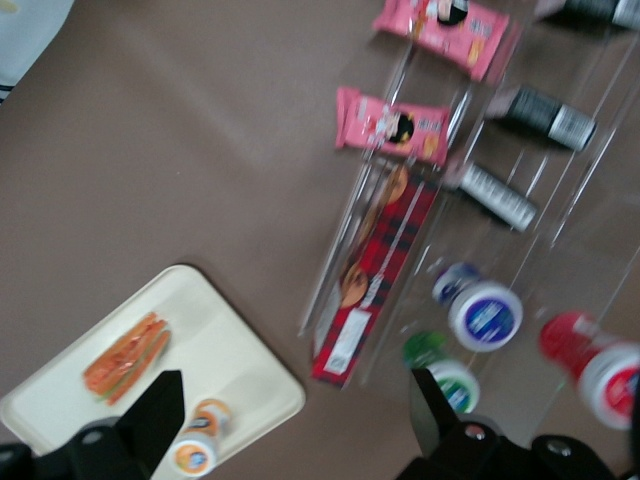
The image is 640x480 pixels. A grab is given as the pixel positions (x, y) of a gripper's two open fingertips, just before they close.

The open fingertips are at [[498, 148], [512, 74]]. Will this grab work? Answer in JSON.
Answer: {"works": true}

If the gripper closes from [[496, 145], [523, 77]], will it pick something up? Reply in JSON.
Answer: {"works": true}

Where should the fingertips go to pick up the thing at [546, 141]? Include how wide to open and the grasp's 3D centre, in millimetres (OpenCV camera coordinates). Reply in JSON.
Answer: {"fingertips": [[517, 151], [549, 95]], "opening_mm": 53, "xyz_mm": [184, -103, 336]}

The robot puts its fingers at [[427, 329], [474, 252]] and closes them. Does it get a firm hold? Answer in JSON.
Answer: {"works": false, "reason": "slips"}

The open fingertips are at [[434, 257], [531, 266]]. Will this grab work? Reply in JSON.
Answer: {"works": false, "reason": "slips"}

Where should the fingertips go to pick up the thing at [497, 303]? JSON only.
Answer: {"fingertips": [[441, 332], [512, 277]]}

